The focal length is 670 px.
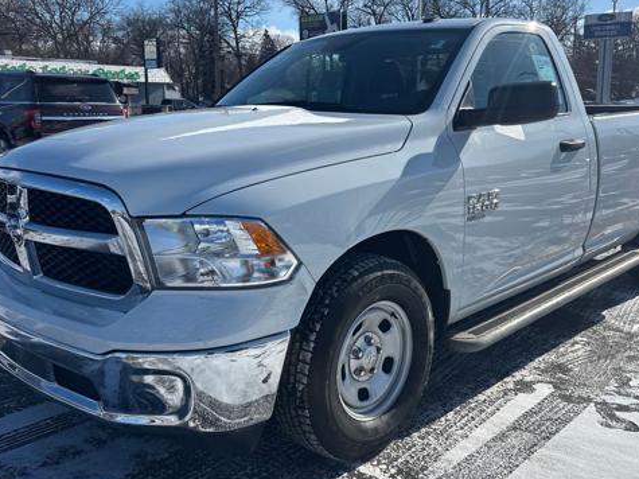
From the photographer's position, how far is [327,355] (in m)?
2.49

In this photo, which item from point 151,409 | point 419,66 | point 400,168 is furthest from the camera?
point 419,66

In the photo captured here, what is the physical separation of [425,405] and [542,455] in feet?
2.20

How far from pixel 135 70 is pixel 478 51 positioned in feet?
198

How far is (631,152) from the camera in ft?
14.9

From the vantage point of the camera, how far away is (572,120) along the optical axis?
3.93m

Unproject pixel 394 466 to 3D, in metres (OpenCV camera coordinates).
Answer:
(0.32, 0.96, 2.87)

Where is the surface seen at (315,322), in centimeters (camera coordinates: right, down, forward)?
(-1, 30, 246)

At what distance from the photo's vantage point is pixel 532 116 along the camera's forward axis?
127 inches

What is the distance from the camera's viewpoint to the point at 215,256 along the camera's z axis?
7.34 ft

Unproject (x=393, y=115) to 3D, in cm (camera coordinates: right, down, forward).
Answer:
(35, -59, 311)

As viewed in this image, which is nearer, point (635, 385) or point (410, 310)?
point (410, 310)

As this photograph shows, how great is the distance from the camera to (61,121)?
11.3 meters

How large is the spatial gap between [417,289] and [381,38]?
170 centimetres

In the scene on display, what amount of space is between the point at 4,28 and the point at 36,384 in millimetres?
75185

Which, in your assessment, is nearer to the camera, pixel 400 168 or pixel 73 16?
pixel 400 168

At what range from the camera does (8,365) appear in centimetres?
273

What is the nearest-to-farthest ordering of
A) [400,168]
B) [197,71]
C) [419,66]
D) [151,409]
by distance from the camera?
1. [151,409]
2. [400,168]
3. [419,66]
4. [197,71]

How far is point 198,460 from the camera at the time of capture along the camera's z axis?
2939 mm

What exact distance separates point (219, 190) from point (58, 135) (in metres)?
1.19

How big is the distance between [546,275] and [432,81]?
55.1 inches

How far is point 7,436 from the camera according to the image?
3.12m

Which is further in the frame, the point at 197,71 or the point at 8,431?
the point at 197,71
